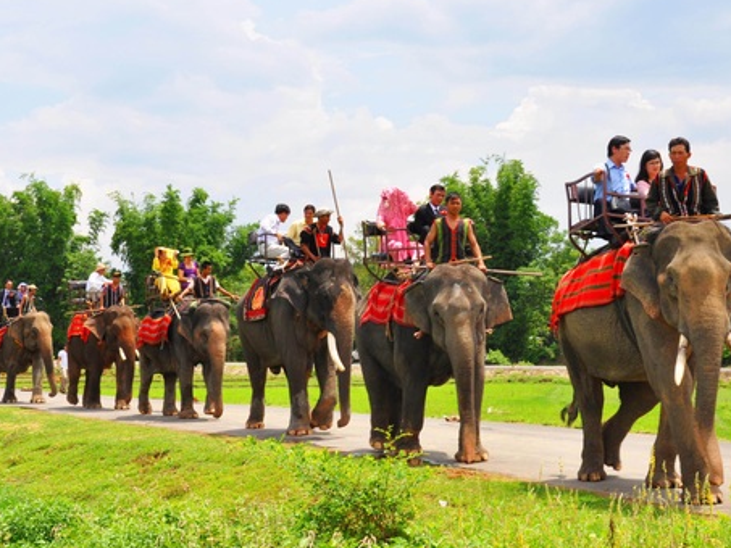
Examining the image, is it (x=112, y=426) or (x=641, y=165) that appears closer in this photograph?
(x=641, y=165)

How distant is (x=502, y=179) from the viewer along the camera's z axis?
6389 centimetres

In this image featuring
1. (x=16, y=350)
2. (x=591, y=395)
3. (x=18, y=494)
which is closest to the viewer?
(x=591, y=395)

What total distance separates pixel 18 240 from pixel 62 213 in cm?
302

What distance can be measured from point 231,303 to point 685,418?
45.3ft

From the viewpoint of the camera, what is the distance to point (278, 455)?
37.3 feet

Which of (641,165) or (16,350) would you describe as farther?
(16,350)

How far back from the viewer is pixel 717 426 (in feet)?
63.6

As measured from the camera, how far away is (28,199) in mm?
70462

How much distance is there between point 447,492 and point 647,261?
2.65 meters

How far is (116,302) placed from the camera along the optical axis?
25.7 m

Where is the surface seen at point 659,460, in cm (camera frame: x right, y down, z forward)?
(258, 164, 1069)

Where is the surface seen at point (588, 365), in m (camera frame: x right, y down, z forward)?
(2.21, 0.91, 12.02)

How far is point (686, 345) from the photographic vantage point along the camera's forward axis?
33.5 feet

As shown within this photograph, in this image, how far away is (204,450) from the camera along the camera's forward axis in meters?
14.3

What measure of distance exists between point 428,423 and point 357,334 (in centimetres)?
452

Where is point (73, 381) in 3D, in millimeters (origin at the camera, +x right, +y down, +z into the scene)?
(-6686, 2461, 27092)

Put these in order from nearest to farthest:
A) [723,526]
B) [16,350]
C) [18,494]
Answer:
1. [723,526]
2. [18,494]
3. [16,350]

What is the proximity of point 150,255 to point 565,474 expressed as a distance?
53.6 metres

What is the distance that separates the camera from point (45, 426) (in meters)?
19.3

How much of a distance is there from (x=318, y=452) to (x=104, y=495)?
4.35 m

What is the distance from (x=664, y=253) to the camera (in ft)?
33.8

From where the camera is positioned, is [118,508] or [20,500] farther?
[20,500]
